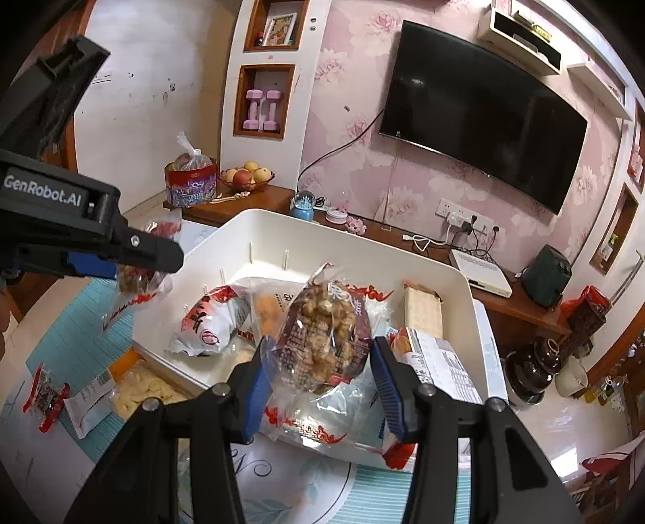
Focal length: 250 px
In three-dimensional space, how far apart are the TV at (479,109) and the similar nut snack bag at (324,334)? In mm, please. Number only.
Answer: 1220
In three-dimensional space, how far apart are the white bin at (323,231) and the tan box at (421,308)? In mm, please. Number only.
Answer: 161
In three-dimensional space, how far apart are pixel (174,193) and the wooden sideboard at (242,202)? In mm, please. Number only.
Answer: 296
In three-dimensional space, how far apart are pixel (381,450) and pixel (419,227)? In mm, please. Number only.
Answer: 1267
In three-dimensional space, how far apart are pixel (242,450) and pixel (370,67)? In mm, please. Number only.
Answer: 1320
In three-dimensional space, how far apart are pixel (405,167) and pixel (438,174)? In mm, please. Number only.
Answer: 168
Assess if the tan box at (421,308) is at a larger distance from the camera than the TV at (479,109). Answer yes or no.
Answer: No.
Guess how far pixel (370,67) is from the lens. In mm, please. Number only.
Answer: 813
